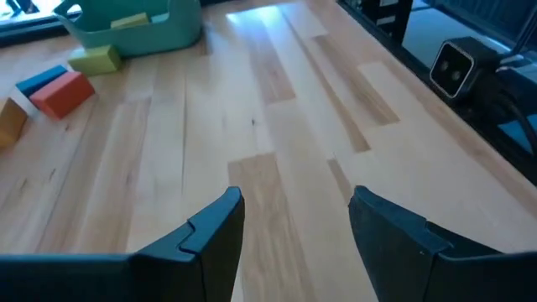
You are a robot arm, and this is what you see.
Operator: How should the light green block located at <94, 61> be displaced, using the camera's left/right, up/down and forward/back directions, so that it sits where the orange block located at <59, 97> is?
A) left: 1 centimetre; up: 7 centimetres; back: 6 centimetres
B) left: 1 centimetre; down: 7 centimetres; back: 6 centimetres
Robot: B)
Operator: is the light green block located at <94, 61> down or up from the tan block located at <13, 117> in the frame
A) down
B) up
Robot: B)
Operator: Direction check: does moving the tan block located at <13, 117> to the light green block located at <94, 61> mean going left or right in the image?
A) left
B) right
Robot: B)
